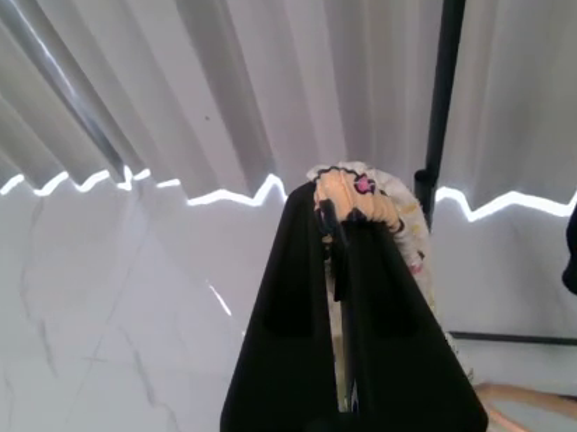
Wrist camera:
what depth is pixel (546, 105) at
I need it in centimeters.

about 108.4cm

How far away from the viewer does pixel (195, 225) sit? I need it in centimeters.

about 156.4cm

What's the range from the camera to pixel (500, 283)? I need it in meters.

about 1.273m

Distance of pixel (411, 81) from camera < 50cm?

nope

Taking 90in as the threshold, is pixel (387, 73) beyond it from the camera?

nope

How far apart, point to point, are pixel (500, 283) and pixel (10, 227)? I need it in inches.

about 67.2in

